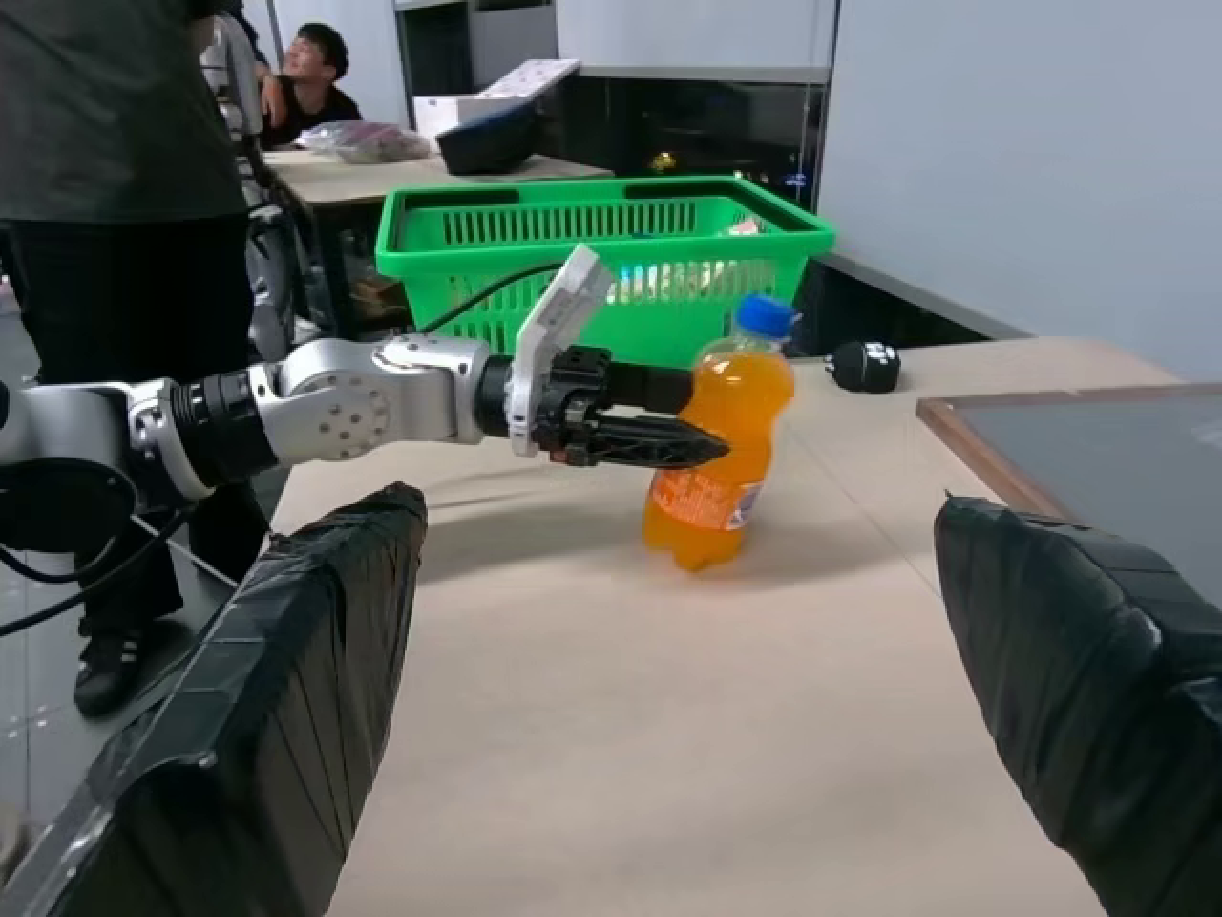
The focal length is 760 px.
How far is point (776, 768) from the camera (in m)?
0.310
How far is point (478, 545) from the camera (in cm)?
45.2
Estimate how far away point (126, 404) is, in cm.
36.9
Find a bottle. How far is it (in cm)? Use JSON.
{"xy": [697, 507], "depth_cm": 39.7}
